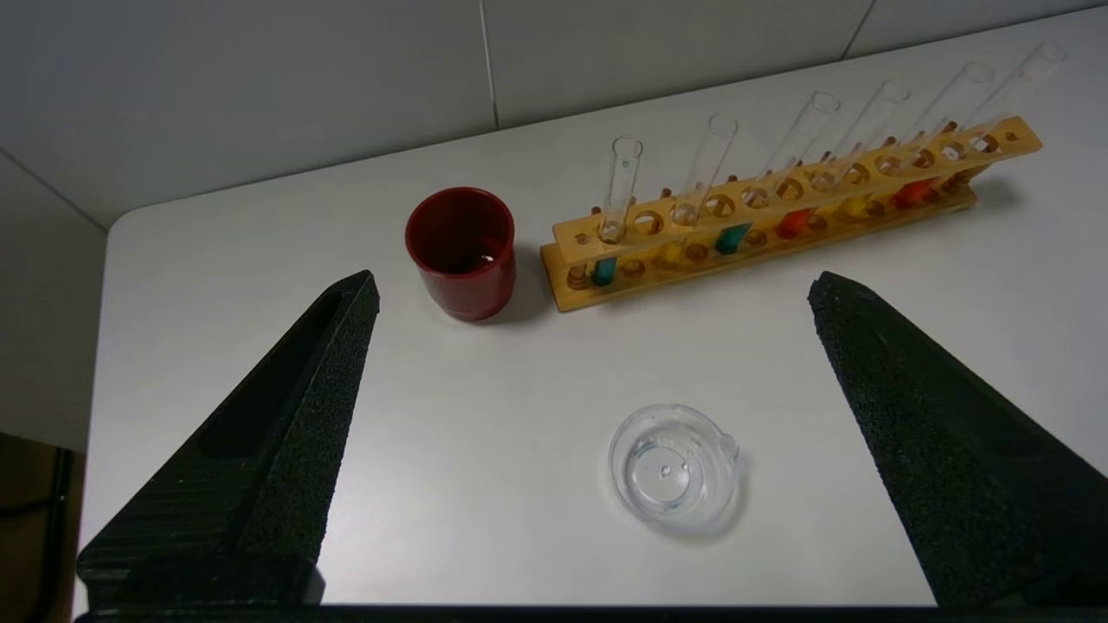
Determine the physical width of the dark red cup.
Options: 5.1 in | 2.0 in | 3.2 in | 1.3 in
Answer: 3.2 in
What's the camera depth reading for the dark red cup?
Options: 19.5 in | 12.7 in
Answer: 19.5 in
